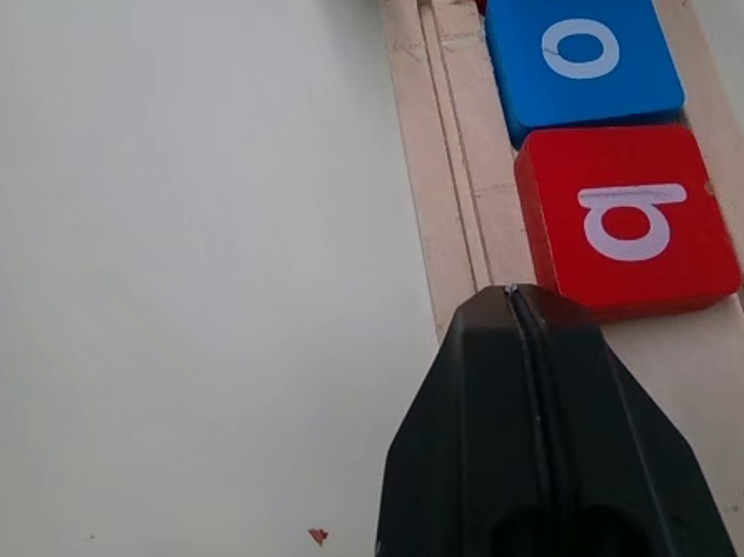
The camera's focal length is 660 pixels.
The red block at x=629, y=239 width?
Roughly 2.8 cm.
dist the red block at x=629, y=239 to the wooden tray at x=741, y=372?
It's about 2.6 cm.
